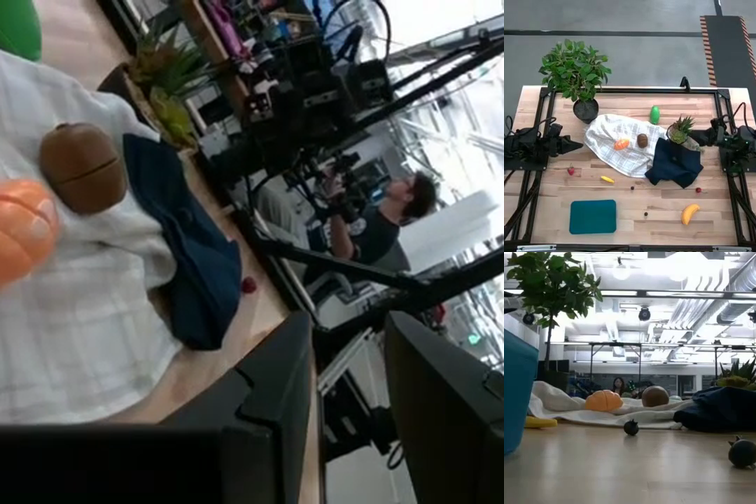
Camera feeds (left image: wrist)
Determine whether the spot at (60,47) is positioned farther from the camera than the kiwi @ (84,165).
yes
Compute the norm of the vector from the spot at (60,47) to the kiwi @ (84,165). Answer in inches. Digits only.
9.5
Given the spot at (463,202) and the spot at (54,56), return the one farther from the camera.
spot at (463,202)
